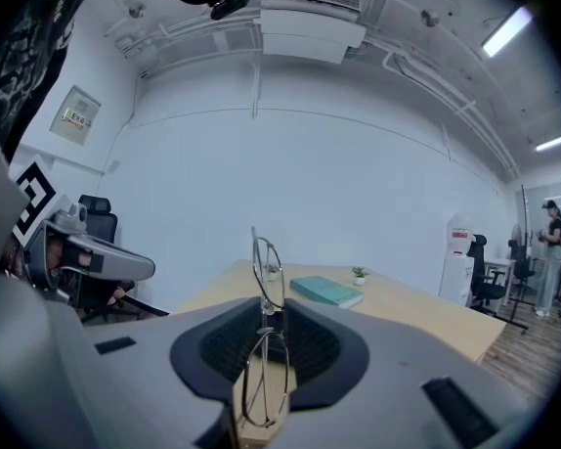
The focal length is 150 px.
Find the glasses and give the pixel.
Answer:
(266,315)

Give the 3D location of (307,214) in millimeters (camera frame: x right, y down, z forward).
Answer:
(222, -81, 1202)

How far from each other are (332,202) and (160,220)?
1596 mm

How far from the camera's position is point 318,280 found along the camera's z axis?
2.096 ft

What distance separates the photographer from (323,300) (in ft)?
1.52

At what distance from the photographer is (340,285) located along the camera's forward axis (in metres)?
0.59

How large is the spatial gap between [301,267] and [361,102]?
1.90 metres

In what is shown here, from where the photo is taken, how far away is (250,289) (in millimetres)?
556

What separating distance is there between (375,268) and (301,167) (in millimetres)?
1134

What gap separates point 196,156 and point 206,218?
0.62m

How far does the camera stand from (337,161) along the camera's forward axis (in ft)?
4.06

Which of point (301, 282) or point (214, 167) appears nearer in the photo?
point (301, 282)

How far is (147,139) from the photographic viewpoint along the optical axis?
3.868ft

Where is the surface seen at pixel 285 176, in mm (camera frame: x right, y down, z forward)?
(48, -406, 1209)

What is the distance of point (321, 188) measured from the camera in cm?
121.7

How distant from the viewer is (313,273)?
0.89m

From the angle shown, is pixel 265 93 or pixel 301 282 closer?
pixel 301 282
